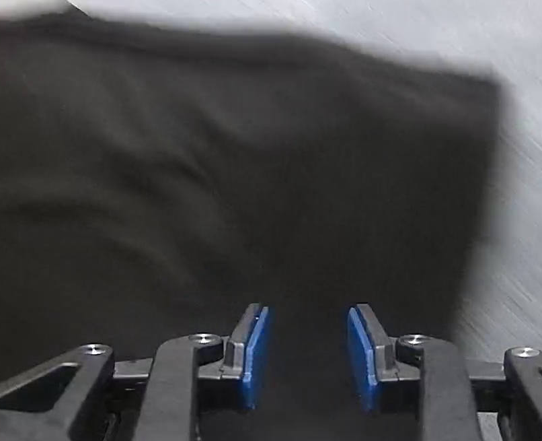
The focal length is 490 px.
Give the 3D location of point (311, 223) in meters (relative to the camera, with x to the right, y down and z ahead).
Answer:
(0.019, 0.001, 0.245)

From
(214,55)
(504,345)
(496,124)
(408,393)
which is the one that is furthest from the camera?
(214,55)

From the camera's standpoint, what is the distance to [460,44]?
30.8 cm

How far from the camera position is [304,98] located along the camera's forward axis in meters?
0.284

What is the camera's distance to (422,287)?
222mm

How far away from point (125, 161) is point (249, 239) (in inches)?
3.60

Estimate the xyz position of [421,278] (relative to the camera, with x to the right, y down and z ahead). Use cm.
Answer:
(6.9, 2.7, 22.4)

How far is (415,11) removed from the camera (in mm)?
331

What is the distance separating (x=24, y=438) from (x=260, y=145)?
0.223 m

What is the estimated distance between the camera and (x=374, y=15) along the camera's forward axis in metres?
0.332

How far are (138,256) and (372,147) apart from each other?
13.2 centimetres

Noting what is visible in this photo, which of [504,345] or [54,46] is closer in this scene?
[504,345]

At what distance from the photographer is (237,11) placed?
35.6 cm

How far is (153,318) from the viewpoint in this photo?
231 mm

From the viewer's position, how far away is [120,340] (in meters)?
0.228

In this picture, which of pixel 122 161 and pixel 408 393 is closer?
pixel 408 393

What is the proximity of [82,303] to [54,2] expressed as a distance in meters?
0.313

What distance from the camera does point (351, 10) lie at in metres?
0.339

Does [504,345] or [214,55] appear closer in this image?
[504,345]

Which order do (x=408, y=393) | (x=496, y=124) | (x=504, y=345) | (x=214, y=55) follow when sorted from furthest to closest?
(x=214, y=55) > (x=496, y=124) > (x=504, y=345) > (x=408, y=393)

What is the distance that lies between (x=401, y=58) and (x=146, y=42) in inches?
6.97

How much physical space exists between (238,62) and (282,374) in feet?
0.641

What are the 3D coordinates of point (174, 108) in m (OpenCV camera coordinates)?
(-0.058, -0.067, 0.298)
